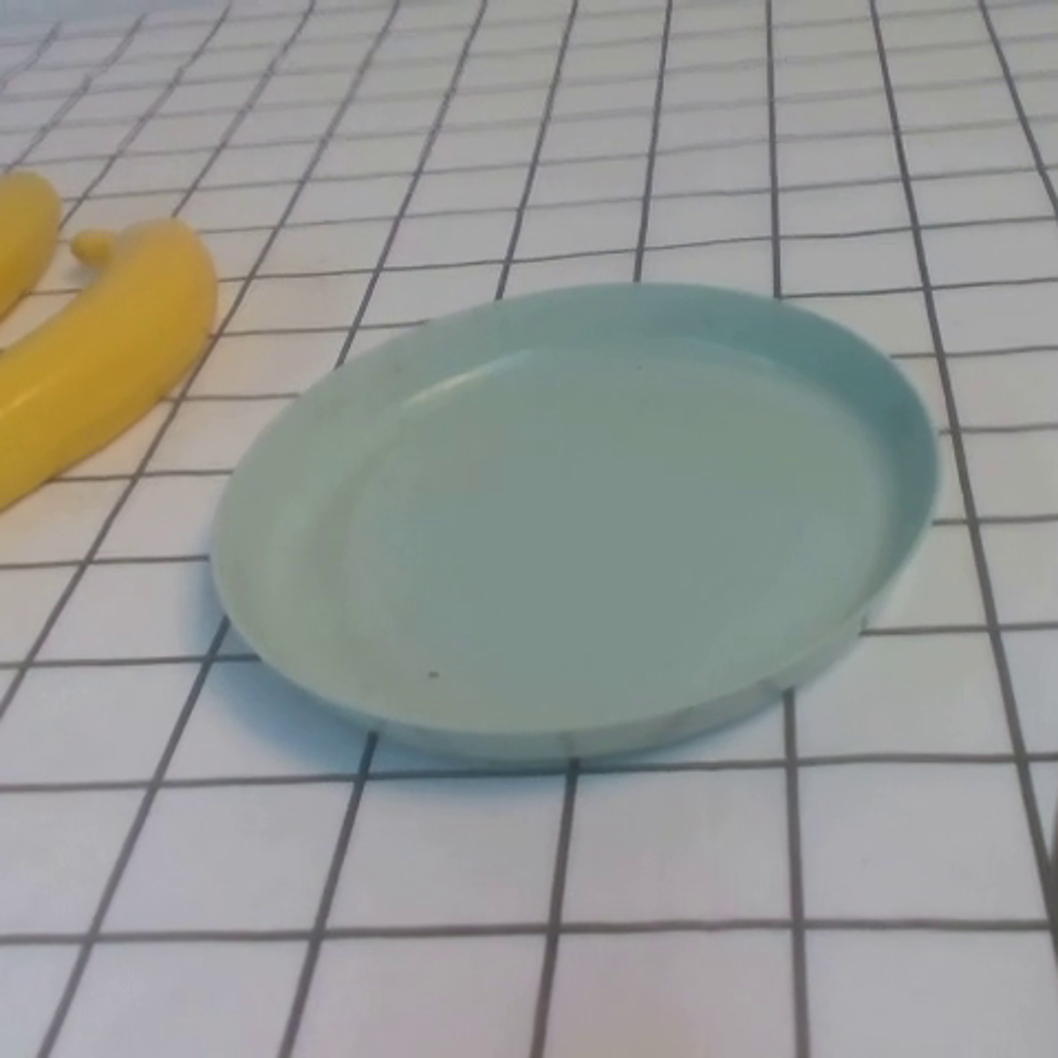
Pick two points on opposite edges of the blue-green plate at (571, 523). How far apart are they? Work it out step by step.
Real size ≈ 18.6 cm
Edges: (217, 584), (937, 464)
Size in pixels = √((937 − 217)² + (584 − 464)²) = 730 px
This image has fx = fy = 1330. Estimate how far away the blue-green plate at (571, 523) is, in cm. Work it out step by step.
Depth = focal length × real size / size in pixels = 1330 × 18.6 / 730 = 33.9 cm
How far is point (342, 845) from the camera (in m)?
0.29
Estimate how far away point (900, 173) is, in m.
0.50
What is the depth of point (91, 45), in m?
0.69
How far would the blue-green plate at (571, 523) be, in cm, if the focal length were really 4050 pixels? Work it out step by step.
Depth = focal length × real size / size in pixels = 4050 × 18.6 / 730 = 103.2 cm
